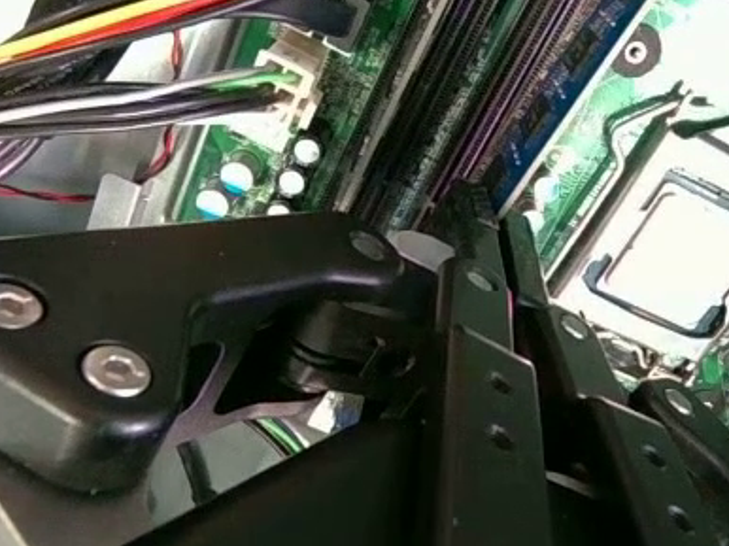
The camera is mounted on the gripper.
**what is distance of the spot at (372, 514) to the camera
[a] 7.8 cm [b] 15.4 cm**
a

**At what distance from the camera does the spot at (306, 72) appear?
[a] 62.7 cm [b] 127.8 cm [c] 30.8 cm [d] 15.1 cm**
d

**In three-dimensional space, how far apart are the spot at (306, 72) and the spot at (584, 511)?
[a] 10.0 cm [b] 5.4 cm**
a

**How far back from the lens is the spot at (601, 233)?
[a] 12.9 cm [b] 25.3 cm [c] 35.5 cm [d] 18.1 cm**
d

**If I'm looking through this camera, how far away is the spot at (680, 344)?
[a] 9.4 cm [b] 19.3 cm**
b

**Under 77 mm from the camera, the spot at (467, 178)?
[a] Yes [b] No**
b

